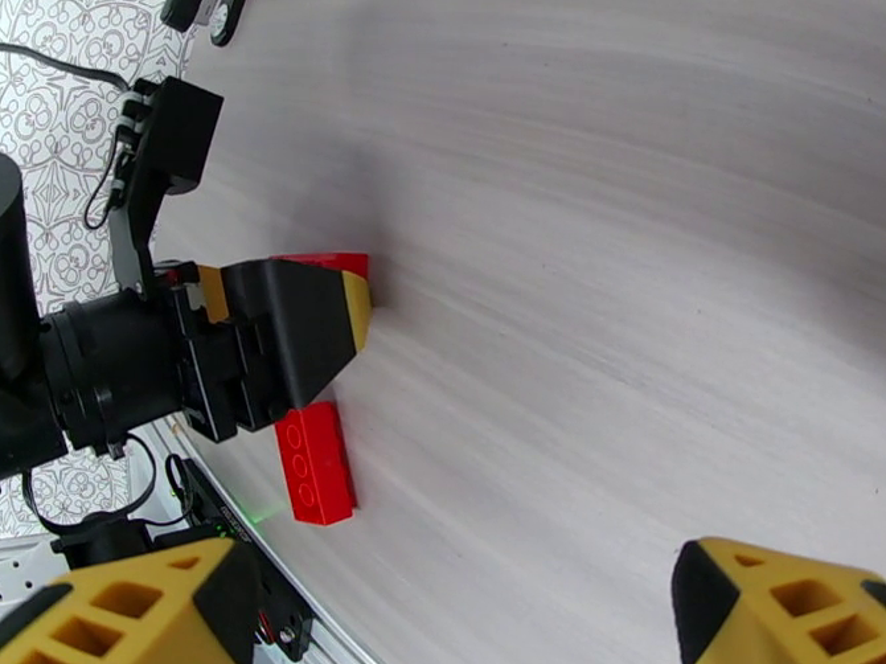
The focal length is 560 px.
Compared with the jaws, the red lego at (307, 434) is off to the left.
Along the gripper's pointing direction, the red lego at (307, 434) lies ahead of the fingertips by 150 millimetres.
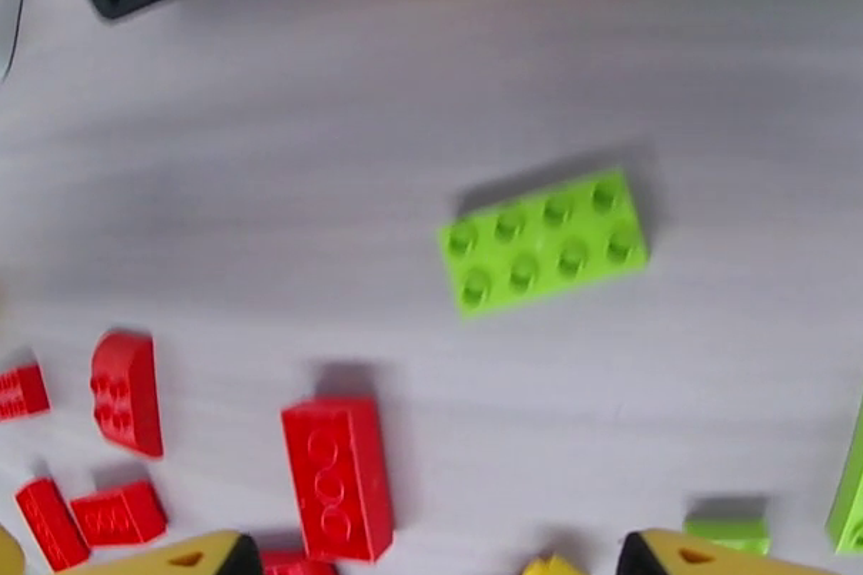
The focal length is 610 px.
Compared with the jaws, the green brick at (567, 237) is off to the right.
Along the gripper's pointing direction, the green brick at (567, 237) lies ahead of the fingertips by 109 millimetres.
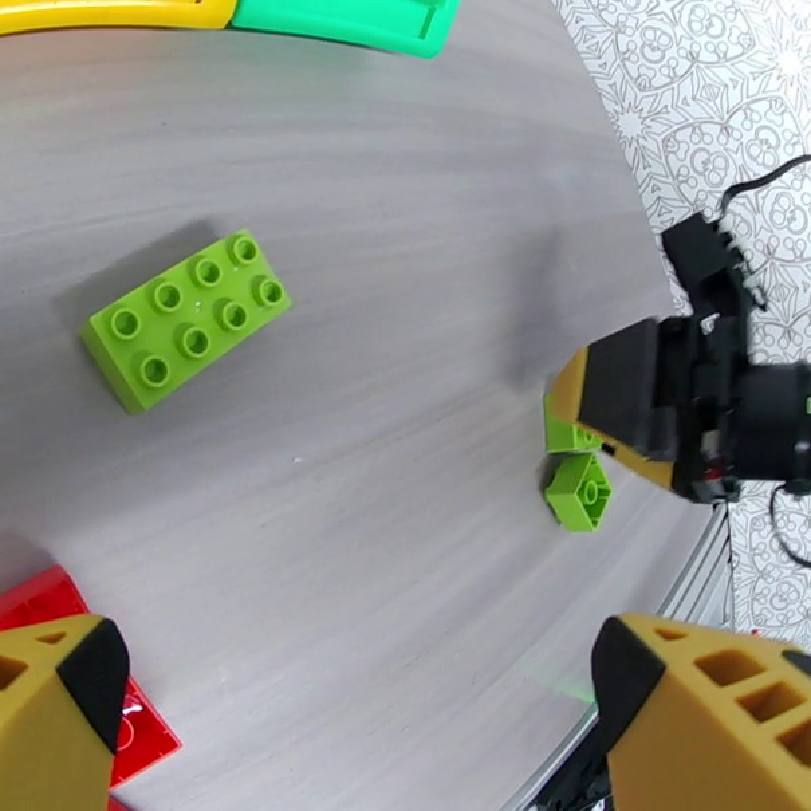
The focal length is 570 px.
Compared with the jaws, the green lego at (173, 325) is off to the left.
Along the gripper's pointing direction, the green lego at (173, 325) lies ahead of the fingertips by 97 millimetres.
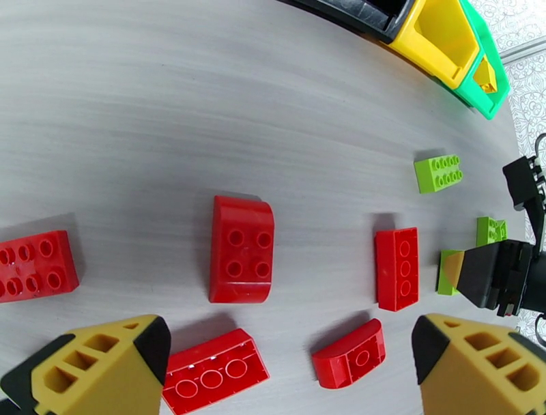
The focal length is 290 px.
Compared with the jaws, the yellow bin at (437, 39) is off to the right.
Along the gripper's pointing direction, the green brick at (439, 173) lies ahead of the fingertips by 179 millimetres.
